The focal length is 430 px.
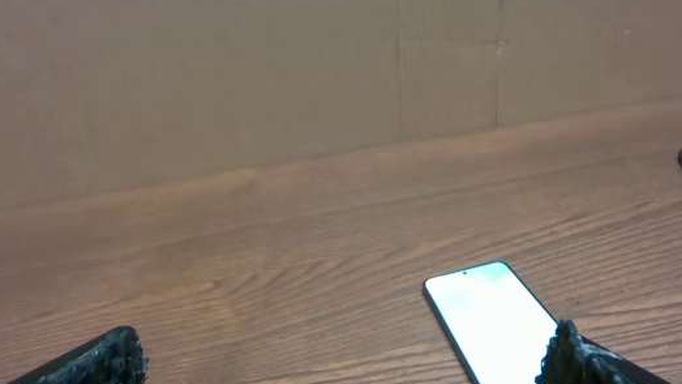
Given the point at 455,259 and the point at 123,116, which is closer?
the point at 455,259

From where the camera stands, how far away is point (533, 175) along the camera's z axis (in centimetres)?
49.9

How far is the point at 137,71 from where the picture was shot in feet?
1.827

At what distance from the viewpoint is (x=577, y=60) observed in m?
0.620

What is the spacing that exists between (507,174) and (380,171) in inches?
6.30

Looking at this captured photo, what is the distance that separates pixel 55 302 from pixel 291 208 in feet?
0.824

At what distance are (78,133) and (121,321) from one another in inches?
13.09

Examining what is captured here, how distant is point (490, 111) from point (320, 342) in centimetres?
46.6

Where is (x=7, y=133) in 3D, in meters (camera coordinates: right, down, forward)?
(-0.445, -0.077, 0.572)

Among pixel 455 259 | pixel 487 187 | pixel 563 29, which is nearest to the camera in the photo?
pixel 455 259

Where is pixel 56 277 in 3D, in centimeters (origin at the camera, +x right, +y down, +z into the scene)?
(-29.5, 8.9, 44.1)

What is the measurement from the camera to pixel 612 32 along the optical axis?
0.608m

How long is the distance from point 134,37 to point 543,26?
549mm

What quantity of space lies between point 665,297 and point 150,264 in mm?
461

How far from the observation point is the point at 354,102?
0.609 m

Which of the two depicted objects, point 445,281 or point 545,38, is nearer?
point 445,281

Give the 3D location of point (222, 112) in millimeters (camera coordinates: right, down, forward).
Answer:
(-164, -109, 593)

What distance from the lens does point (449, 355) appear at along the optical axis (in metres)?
0.292

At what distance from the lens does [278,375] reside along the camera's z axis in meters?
0.297

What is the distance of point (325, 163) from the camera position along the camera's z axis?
607 millimetres

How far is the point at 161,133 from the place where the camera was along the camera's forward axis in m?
0.595

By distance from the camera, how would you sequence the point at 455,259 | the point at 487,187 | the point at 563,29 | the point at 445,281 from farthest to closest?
the point at 563,29 > the point at 487,187 > the point at 455,259 > the point at 445,281

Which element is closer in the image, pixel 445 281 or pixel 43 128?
pixel 445 281
